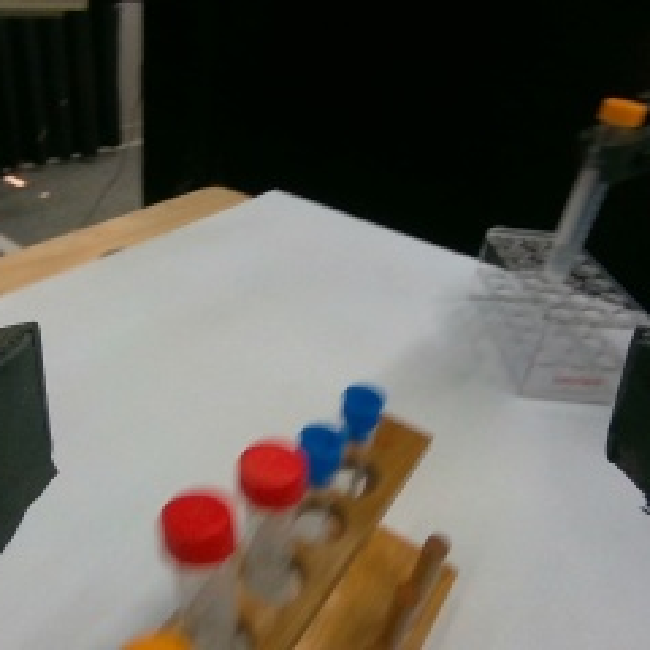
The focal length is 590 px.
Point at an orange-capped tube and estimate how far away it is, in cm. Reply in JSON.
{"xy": [621, 112], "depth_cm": 33.5}
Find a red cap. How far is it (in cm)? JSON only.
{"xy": [272, 464], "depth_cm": 17.6}
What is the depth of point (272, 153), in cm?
150.6
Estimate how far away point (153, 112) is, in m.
1.610
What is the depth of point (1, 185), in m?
2.284
